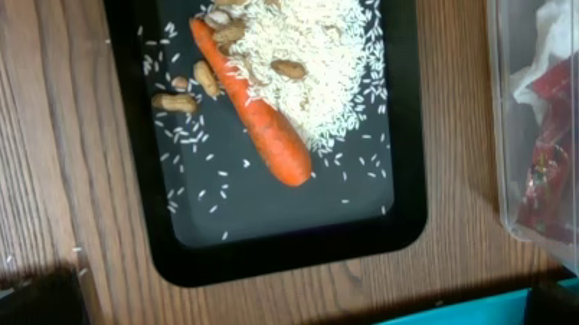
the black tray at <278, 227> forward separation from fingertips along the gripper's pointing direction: 210 millimetres
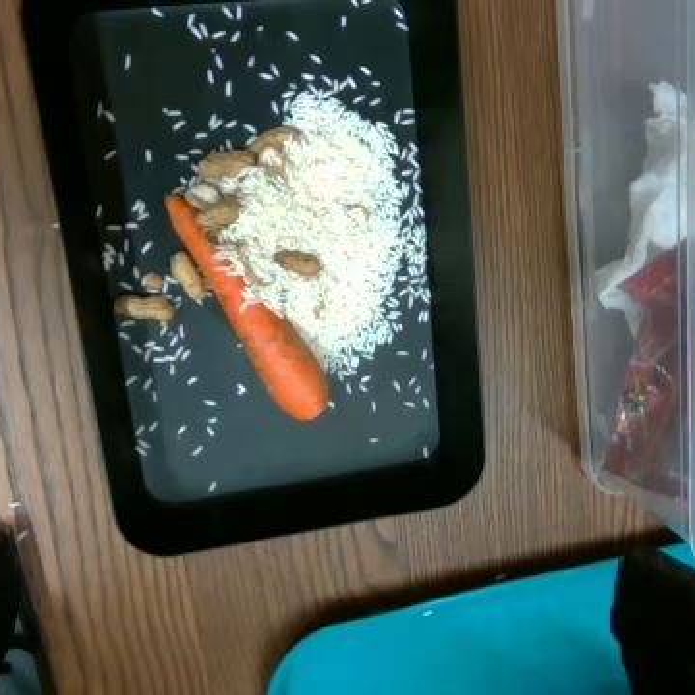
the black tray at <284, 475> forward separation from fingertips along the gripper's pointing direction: 210 millimetres
